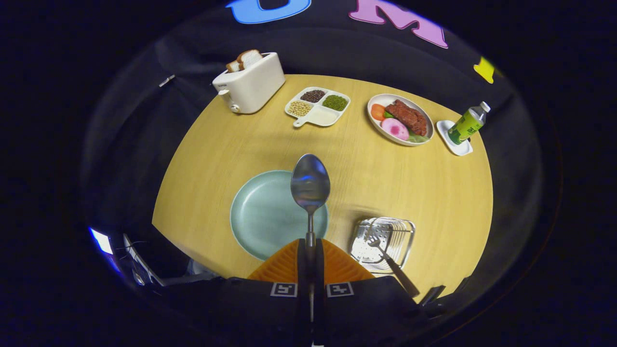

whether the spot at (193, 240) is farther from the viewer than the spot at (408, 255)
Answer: Yes
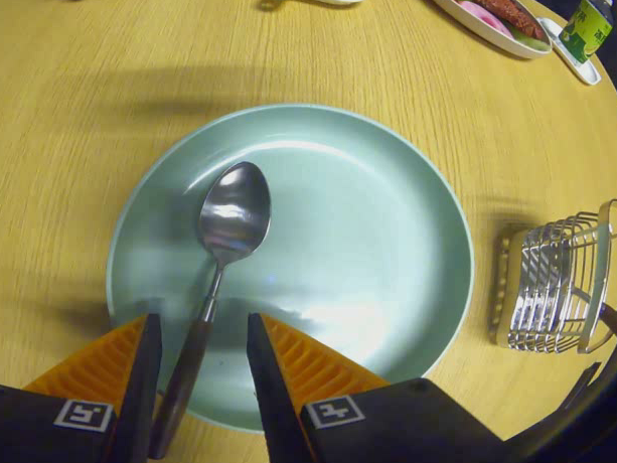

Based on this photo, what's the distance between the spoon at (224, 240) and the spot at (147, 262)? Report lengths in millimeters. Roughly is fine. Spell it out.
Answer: Forty-six millimetres
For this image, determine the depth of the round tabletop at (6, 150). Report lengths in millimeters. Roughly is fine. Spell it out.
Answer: One hundred sixty-eight millimetres
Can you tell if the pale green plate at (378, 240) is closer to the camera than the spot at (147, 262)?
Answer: No
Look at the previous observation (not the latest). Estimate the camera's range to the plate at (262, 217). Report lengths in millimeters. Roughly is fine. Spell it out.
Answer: Three hundred one millimetres
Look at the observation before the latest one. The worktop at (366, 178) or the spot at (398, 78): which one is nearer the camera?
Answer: The worktop at (366, 178)
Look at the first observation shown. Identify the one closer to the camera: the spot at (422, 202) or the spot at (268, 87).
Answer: The spot at (422, 202)
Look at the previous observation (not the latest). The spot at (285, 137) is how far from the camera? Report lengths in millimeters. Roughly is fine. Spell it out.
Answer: Three hundred eighty-two millimetres
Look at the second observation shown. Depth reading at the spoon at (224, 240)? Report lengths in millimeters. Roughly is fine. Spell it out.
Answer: One hundred sixty-five millimetres
